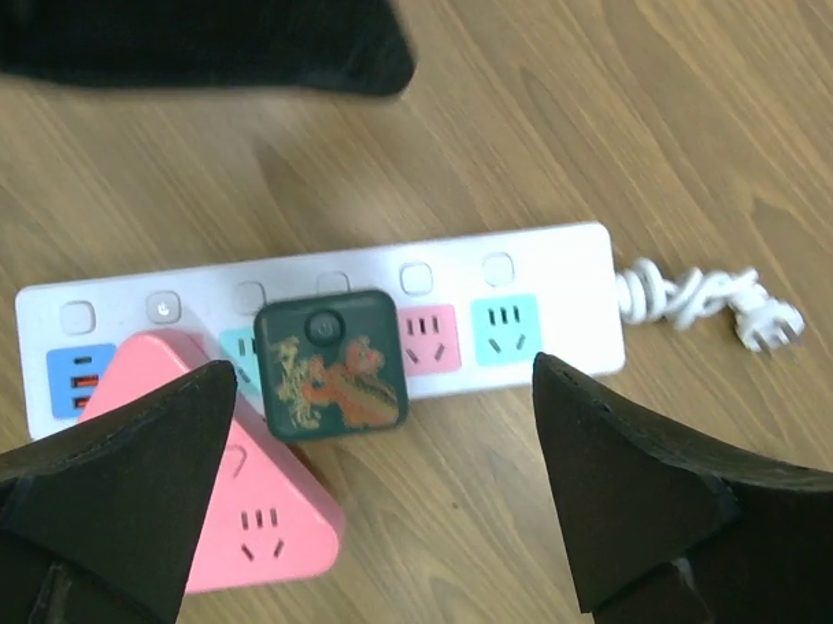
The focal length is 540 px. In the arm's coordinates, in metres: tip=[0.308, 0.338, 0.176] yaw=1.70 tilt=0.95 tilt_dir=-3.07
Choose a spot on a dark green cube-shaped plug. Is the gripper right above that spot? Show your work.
Dark green cube-shaped plug: pixel (330, 349)
Going straight down, the gripper lands at: (375, 361)
Gap right in the image ≈ -0.016 m
Gap up in the image ≈ 0.005 m
Image right, in the arm's axes = (cos(yaw), sin(yaw)) = (cos(1.70), sin(1.70)) = (-0.129, 0.992)
Image up, in the arm's axes = (-sin(yaw), cos(yaw)) = (-0.992, -0.129)
Move = gap right × image right + gap up × image up = -0.016 × (-0.129, 0.992) + 0.005 × (-0.992, -0.129) = (-0.003, -0.017) m
Goal = tip + move = (0.308, 0.338) + (-0.003, -0.017) = (0.305, 0.321) m
Distance to move = √((-0.003)² + (-0.017)²) = 0.017 m
Lined up (within 0.02 m)? 0.017 < 0.02, so yes
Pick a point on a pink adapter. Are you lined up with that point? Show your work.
Pink adapter: pixel (271, 522)
Going straight down, the gripper lands at: (375, 361)
Gap right in the image ≈ -0.043 m
Gap up in the image ≈ -0.070 m
Image right, in the arm's axes = (cos(yaw), sin(yaw)) = (cos(1.70), sin(1.70)) = (-0.129, 0.992)
Image up, in the arm's axes = (-sin(yaw), cos(yaw)) = (-0.992, -0.129)
Move = gap right × image right + gap up × image up = -0.043 × (-0.129, 0.992) + (-0.070) × (-0.992, -0.129) = (0.075, -0.034) m
Goal = tip + move = (0.308, 0.338) + (0.075, -0.034) = (0.383, 0.304) m
Distance to move = √(0.075² + (-0.034)²) = 0.082 m
Lined up (within 0.02 m)? 0.082 ≥ 0.02, so no
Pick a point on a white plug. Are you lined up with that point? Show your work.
White plug: pixel (772, 323)
Going straight down, the gripper lands at: (375, 361)
Gap right in the image ≈ 0.215 m
Gap up in the image ≈ 0.015 m
Image right, in the arm's axes = (cos(yaw), sin(yaw)) = (cos(1.70), sin(1.70)) = (-0.129, 0.992)
Image up, in the arm's axes = (-sin(yaw), cos(yaw)) = (-0.992, -0.129)
Move = gap right × image right + gap up × image up = 0.215 × (-0.129, 0.992) + 0.015 × (-0.992, -0.129) = (-0.043, 0.211) m
Goal = tip + move = (0.308, 0.338) + (-0.043, 0.211) = (0.265, 0.549) m
Distance to move = √((-0.043)² + 0.211²) = 0.215 m
Lined up (within 0.02 m)? 0.215 ≥ 0.02, so no
